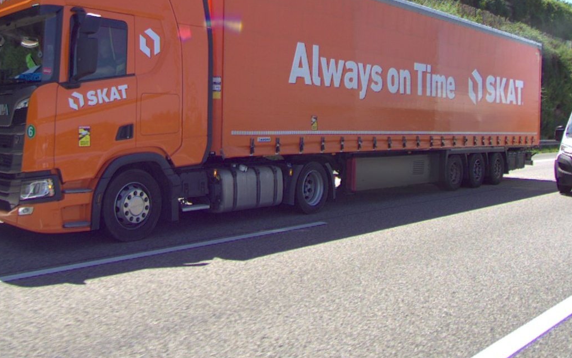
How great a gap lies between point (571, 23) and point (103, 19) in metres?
83.6

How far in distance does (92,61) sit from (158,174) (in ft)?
5.54

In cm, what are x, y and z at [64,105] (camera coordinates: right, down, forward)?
(-265, -83, 629)

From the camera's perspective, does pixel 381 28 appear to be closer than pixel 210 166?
No

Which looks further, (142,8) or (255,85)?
(255,85)

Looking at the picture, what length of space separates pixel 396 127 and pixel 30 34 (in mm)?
7351

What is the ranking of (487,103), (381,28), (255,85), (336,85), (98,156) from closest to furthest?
(98,156)
(255,85)
(336,85)
(381,28)
(487,103)

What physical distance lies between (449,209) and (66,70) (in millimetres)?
7049

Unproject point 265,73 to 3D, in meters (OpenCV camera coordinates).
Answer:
(-0.32, -1.57, 8.61)

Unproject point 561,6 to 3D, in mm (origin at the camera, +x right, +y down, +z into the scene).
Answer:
(33818, -20851, 75119)

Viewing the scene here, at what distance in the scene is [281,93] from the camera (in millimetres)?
8936

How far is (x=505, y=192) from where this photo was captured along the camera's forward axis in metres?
13.4

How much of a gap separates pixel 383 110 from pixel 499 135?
579cm

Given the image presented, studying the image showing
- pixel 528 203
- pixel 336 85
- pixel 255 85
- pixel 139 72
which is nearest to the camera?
pixel 139 72

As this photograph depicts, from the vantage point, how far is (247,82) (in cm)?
833

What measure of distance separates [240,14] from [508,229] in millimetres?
4862

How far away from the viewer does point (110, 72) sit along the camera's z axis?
652cm

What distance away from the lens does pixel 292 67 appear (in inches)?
358

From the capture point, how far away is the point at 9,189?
7688 mm

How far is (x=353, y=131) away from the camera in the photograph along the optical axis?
34.6 feet

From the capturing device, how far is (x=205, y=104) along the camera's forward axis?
25.5ft

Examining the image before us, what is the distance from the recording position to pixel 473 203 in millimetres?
11548
